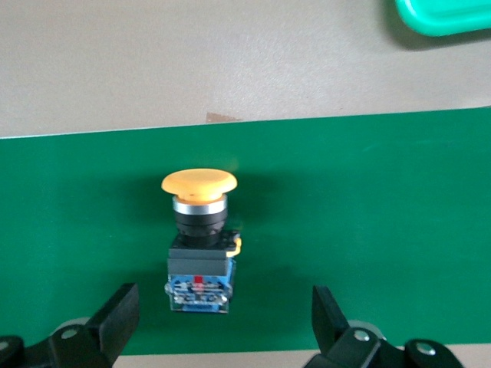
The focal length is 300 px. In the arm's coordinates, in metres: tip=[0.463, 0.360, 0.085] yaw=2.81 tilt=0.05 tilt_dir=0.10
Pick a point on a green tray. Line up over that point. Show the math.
Green tray: at (430, 17)
Spot straight below the gripper: (227, 293)
Offset right in the picture ≈ 0.138 m
Offset up in the picture ≈ 0.166 m
Picture right, in the arm's axes = (cos(yaw), sin(yaw)) = (cos(2.81), sin(2.81)) = (-0.946, 0.326)
Picture up, in the arm's axes = (-sin(yaw), cos(yaw)) = (-0.326, -0.946)
Move = offset right × picture right + offset up × picture up = 0.138 × (-0.946, 0.326) + 0.166 × (-0.326, -0.946) = (-0.185, -0.112) m
Goal = tip + move = (0.463, 0.360) + (-0.185, -0.112) = (0.278, 0.248) m
Length of the move = √((-0.185)² + (-0.112)²) = 0.216 m
Lined up to begin with (within 0.02 m)? 0.216 ≥ 0.02, so no
